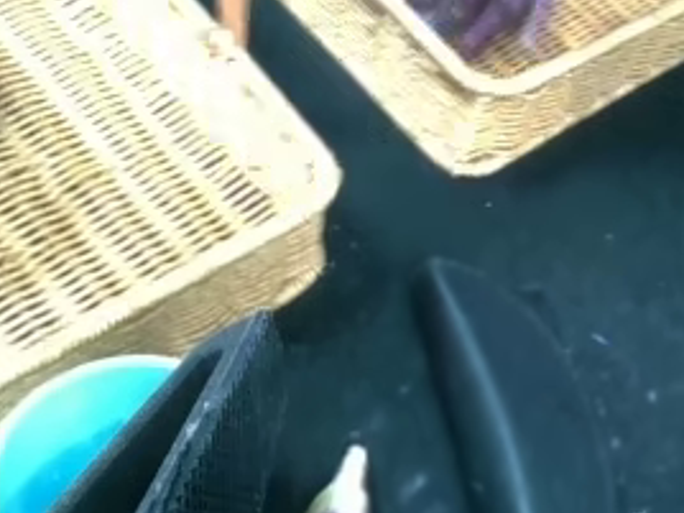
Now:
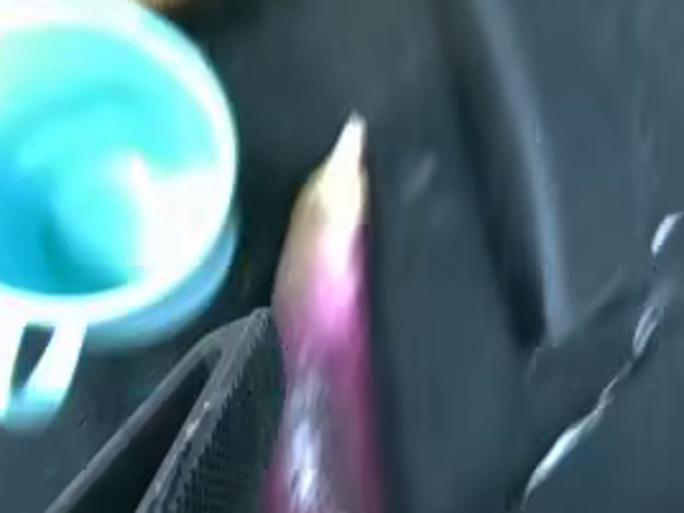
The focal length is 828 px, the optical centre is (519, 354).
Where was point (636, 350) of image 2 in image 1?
out of view
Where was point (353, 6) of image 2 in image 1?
[357, 354]
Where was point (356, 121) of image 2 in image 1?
[359, 446]
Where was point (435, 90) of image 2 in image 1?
[425, 415]
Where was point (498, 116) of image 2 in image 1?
[478, 430]
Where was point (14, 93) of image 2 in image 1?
[84, 435]
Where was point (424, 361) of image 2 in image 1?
out of view
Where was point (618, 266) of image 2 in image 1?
out of view
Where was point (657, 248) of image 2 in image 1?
out of view
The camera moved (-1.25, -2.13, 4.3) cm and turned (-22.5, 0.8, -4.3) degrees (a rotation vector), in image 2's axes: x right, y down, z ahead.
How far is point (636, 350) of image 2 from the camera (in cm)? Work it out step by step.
In image 1: out of view, so can't triangulate
Depth by eye ≈ 34.5 cm
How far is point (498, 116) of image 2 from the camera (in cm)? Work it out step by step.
In image 1: (478, 430)
Lens distortion: small
Corrected for the turn = (478, 430) rotated by (22.5, -0.8, 4.3) degrees = (471, 93)
Parallax in x = 471 − 498 = -27 px
Pixels from centre = 471 − 519 = -48 px
Depth = (focal length × move right − pixels from centre × move ahead) / parallax = (828 × (-1.25) − (-48) × 4.3) / (-27) = (-1035 − (-206.4)) / (-27) = -828.6 / (-27) = 30.7 cm
